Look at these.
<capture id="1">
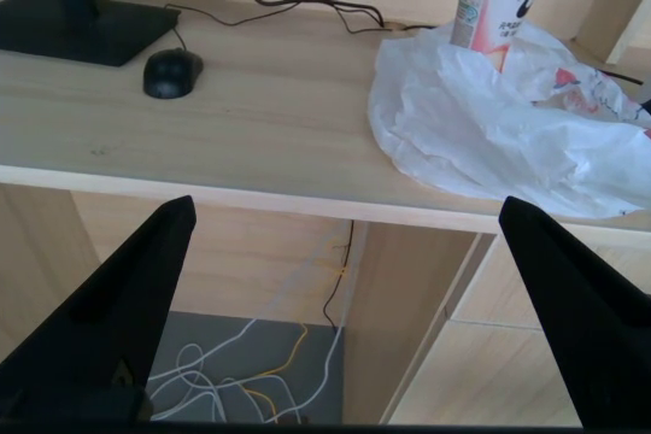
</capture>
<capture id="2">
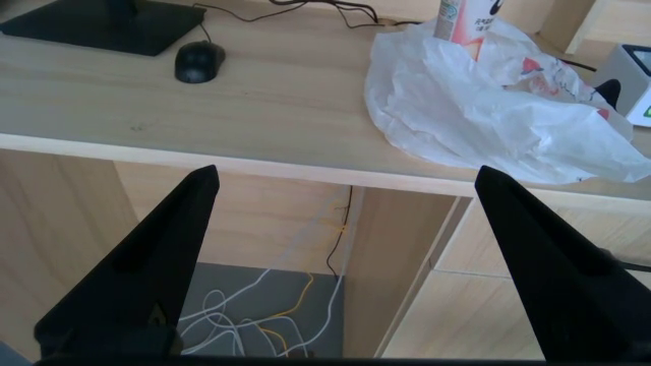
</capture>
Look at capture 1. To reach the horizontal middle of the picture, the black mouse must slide right.
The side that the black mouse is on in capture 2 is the left.
